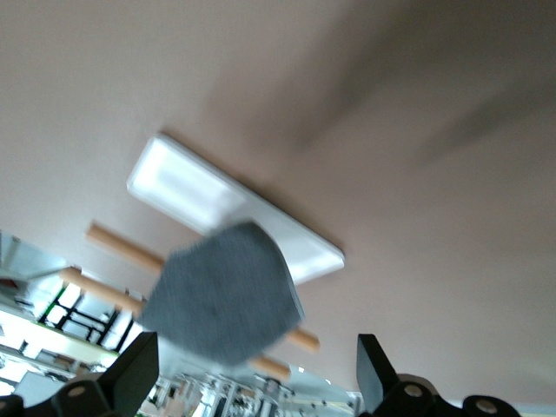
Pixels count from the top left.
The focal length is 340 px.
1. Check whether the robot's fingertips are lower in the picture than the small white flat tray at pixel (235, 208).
yep
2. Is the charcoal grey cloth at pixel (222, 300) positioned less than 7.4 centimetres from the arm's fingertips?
nope
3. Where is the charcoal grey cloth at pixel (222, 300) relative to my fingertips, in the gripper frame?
3.9 centimetres left, then 2.4 centimetres down, then 12.2 centimetres forward
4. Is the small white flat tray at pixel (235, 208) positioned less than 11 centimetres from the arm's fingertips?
nope
